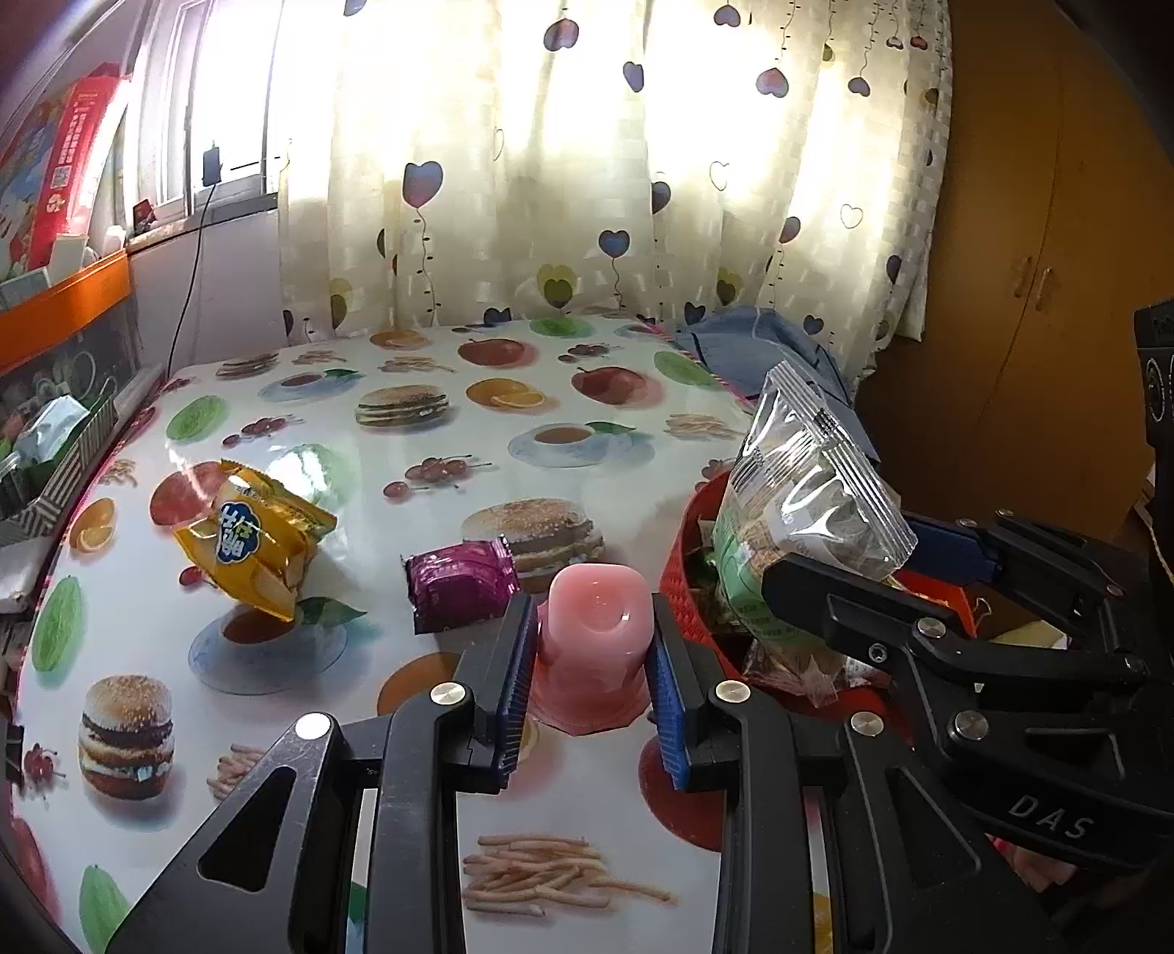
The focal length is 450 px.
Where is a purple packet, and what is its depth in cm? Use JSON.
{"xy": [462, 584], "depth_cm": 22.2}
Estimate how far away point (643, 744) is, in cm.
19.8
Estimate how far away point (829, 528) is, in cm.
10.4
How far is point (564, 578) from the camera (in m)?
0.102
